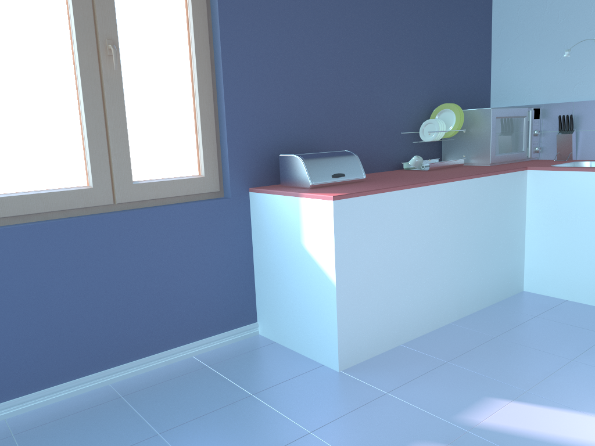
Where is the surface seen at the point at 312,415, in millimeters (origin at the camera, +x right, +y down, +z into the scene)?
(55, 693, 1855)

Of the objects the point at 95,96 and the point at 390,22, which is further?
the point at 390,22

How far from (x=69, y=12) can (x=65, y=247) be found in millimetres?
906

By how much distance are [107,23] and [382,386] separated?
1812 millimetres

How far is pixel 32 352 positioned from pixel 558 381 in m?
2.04

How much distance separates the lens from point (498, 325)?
2.60 metres

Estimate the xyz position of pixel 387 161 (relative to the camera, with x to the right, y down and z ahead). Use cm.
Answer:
(55, -37, 312)

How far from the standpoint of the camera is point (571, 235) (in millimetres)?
2857

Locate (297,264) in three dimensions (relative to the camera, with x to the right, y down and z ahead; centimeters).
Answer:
(0, 19, 230)

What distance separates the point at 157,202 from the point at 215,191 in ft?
0.94

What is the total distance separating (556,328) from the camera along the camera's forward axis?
2535 millimetres

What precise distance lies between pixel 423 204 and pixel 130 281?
4.48 ft

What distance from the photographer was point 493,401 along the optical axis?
1.89 m

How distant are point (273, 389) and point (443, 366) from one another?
725mm

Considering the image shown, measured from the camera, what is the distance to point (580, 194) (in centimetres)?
279

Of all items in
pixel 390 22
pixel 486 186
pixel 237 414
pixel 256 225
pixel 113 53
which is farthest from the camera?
pixel 390 22

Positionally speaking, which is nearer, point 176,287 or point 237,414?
point 237,414

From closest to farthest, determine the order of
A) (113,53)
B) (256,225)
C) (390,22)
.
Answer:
(113,53) → (256,225) → (390,22)

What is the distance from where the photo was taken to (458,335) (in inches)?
98.4

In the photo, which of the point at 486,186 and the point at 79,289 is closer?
the point at 79,289

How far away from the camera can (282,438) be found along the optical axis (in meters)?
1.72

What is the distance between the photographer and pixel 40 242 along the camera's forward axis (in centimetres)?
195

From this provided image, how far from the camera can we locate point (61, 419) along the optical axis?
1.91m
